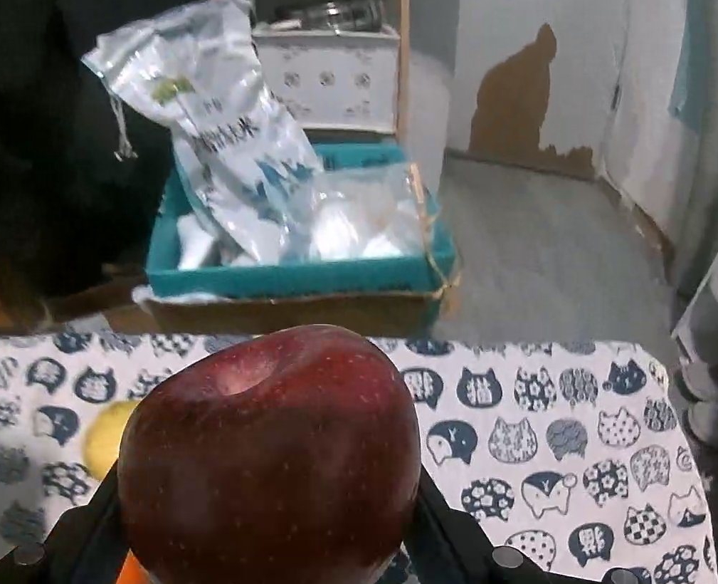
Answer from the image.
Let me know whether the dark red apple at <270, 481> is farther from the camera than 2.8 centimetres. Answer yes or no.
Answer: yes
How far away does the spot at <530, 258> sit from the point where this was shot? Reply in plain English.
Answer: The camera is 116.6 centimetres from the spot at <530, 258>.
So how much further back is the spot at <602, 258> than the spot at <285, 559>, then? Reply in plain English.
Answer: About 115.5 centimetres further away.
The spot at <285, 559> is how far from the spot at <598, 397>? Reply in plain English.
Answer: About 35.1 centimetres apart.
